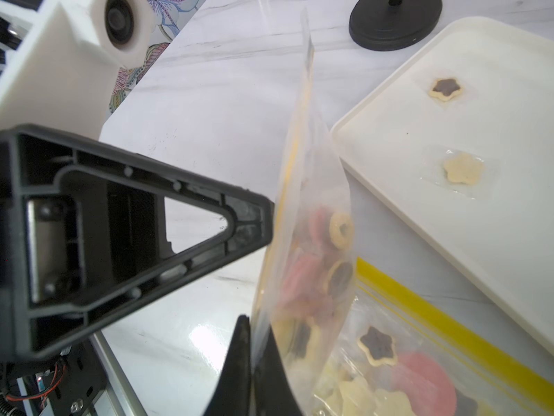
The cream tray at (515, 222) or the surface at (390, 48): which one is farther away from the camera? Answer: surface at (390, 48)
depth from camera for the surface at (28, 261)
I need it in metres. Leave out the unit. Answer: 0.060
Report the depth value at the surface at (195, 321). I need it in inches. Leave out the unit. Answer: 10.6
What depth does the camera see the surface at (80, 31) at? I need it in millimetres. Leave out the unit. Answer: 77
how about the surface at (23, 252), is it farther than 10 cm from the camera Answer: no
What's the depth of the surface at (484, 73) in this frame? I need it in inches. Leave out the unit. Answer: 11.4
